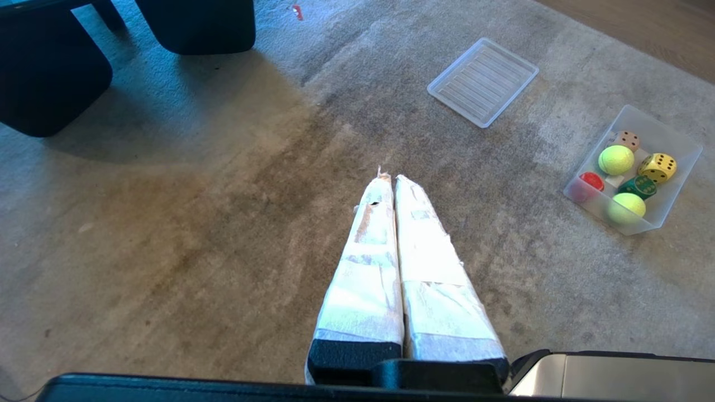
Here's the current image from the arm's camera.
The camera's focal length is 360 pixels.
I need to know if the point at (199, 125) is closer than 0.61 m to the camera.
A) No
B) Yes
A)
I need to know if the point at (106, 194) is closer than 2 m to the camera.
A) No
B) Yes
B)
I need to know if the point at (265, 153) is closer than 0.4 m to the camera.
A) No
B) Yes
A)
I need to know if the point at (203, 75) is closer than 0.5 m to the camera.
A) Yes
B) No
B)
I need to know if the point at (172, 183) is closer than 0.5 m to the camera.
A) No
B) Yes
A)
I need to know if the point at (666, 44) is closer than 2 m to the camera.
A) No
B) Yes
B)
